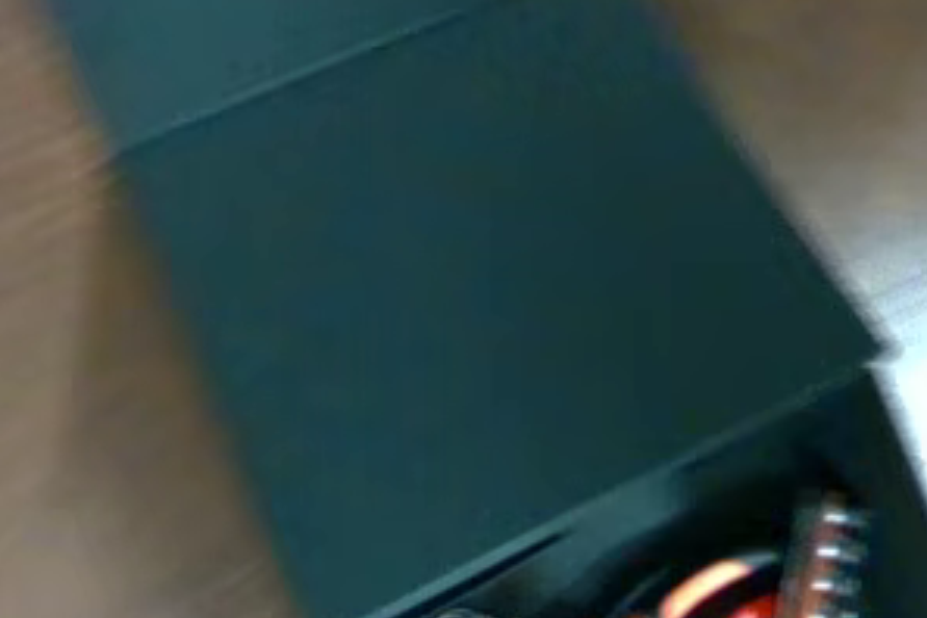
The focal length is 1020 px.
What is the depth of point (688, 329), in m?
0.324
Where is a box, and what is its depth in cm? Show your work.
Location: (538, 348)
Edges: (239, 448), (782, 217)
Size in pixels = √((782 − 239)² + (448 − 217)²) = 590 px
Real size ≈ 19.2 cm
Distance = focal length × real size / size in pixels = 1020 × 19.2 / 590 = 33.2 cm
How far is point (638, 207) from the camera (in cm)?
34.3
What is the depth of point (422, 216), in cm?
34.1
